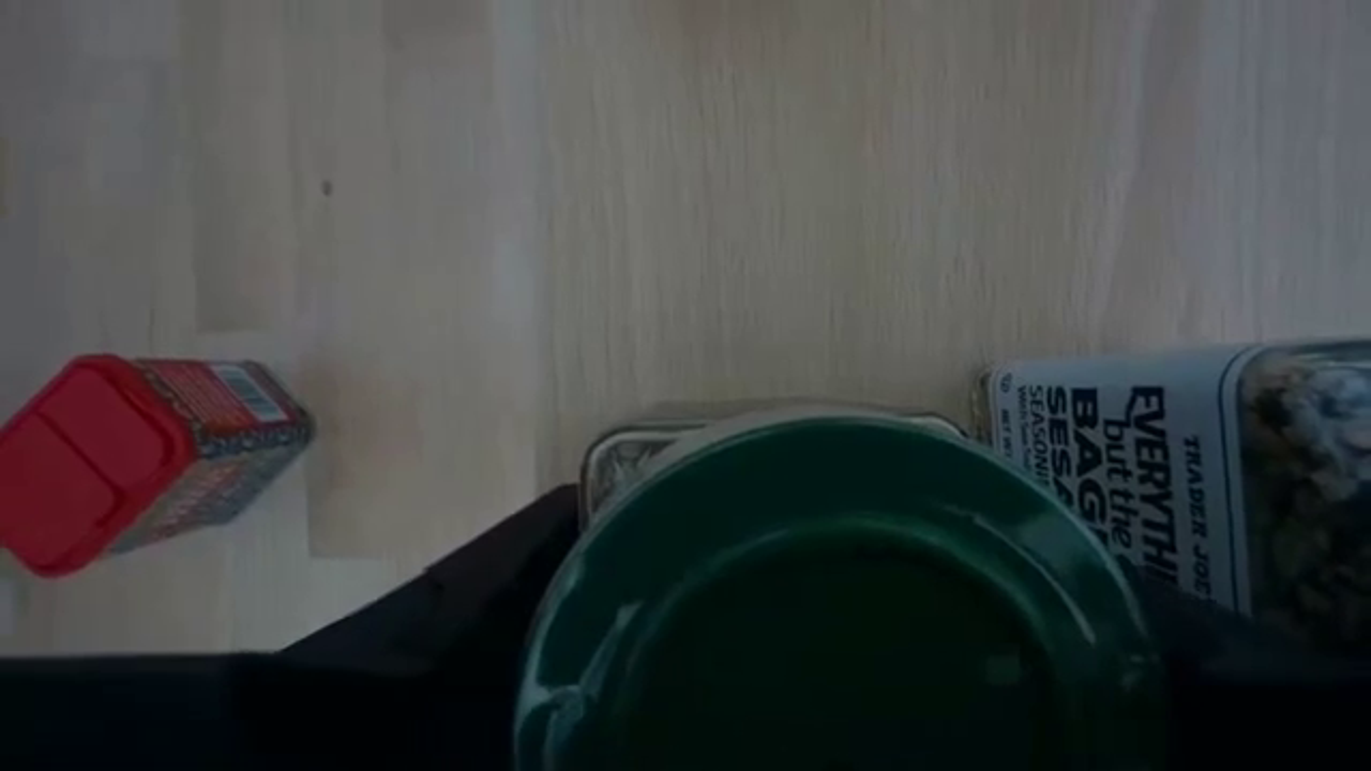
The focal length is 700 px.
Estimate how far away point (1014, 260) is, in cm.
30.0
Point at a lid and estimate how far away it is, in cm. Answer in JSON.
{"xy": [97, 452], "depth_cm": 21.5}
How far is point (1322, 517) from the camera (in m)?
0.070
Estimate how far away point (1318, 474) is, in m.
0.071
